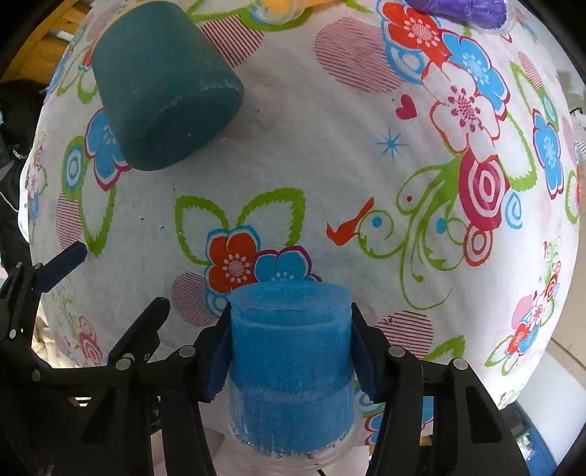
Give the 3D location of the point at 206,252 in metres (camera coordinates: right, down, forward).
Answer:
(-0.039, 0.001, 0.098)

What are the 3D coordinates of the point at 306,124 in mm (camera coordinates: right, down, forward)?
(6, -52, 83)

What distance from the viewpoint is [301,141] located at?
8.5cm

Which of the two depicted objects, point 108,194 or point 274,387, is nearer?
point 274,387

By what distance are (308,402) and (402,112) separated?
5.02 inches

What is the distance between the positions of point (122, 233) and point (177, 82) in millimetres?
97

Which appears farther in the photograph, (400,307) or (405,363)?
(400,307)

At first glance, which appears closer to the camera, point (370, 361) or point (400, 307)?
point (370, 361)

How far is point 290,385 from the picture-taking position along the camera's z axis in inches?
2.90

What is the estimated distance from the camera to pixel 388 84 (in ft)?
0.24

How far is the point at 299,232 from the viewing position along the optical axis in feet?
0.31

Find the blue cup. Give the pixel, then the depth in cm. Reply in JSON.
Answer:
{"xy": [289, 351], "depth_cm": 7.5}

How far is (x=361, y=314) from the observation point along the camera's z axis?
0.10m

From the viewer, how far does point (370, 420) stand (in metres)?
0.12

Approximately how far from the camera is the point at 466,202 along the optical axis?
0.274 ft

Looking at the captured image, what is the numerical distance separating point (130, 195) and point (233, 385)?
0.353 ft

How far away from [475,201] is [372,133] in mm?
63

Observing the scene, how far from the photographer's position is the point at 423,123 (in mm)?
77
